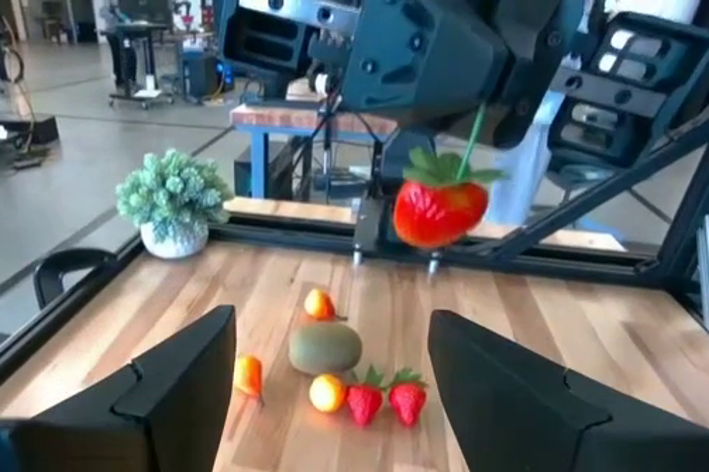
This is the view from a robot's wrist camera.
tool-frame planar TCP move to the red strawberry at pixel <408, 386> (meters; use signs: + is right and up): +0.09, -0.19
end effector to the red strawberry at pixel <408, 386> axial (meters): 0.25
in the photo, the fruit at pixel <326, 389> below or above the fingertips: below
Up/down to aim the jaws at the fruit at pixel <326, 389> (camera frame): down
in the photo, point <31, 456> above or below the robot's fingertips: below
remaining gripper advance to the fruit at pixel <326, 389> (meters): 0.25
